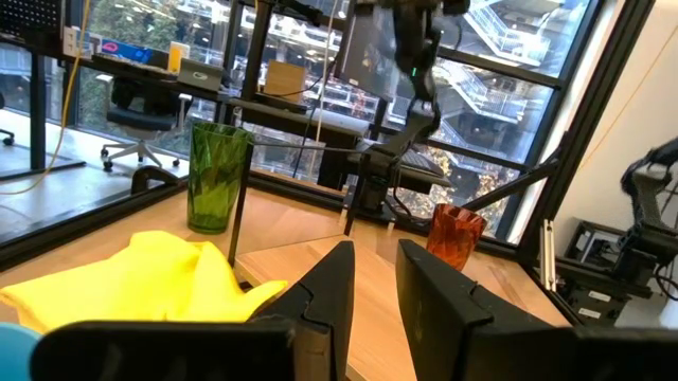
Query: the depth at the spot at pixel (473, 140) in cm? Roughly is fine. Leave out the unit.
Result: 276
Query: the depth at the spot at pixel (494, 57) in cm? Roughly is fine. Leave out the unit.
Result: 266
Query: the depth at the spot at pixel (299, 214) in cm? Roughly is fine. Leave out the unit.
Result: 66
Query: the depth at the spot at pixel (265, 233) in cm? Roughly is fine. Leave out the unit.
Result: 54
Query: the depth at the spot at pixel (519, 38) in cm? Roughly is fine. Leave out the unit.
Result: 261
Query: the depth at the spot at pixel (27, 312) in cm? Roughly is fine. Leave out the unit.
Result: 25
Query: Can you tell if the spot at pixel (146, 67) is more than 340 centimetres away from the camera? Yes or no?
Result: no
